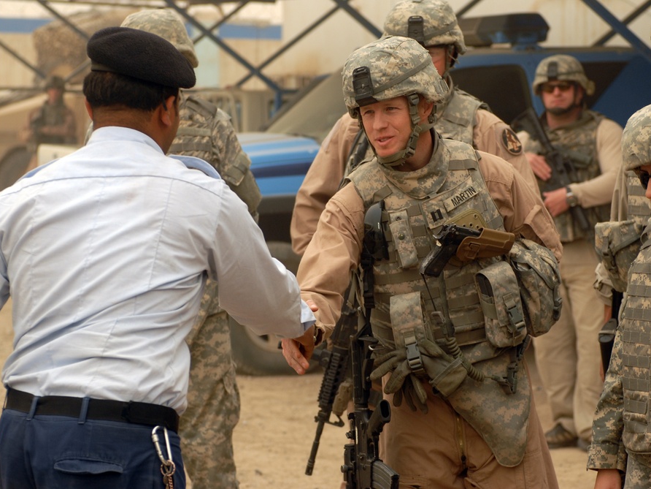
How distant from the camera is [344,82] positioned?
7030 mm

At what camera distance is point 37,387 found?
16.7 feet

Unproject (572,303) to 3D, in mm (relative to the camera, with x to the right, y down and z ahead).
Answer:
(1498, 358, 12672)

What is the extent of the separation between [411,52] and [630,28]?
11784mm

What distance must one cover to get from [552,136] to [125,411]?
8.09m

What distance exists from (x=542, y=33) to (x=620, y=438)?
9.70m

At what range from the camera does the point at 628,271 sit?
22.5 feet

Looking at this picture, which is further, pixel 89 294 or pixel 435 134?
pixel 435 134

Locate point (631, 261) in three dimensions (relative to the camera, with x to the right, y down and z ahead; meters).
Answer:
(1.01, 0.06, 6.92)

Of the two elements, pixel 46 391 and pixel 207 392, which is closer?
pixel 46 391

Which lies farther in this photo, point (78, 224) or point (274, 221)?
point (274, 221)

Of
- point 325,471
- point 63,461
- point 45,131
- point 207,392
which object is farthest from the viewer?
point 45,131

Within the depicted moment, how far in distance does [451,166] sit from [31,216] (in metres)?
2.19

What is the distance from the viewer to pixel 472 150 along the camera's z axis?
7265 mm

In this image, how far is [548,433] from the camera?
12627 mm

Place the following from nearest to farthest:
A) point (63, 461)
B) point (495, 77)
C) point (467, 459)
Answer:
1. point (63, 461)
2. point (467, 459)
3. point (495, 77)

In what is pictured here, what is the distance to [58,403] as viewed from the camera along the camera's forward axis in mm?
5011

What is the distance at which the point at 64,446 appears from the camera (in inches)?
195

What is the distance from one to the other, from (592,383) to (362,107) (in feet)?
18.2

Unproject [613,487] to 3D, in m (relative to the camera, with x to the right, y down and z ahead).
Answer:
(0.88, 0.74, 6.38)

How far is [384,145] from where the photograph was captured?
690cm

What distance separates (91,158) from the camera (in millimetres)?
5335

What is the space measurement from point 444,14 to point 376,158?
2.21 meters
